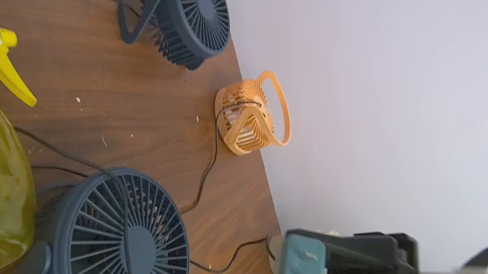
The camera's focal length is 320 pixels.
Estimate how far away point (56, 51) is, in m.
0.338
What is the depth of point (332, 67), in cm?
67.3
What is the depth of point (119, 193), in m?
0.247
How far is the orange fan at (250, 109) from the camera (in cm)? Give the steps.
True size ≈ 12.0 cm
Opposite edges: (244, 80), (259, 148)
Apparent size = √((259 − 244)² + (148 − 80)²) = 70 px
Depth = focal length × true size ÷ apparent size = 320 × 12.0 ÷ 70 = 54.9 cm
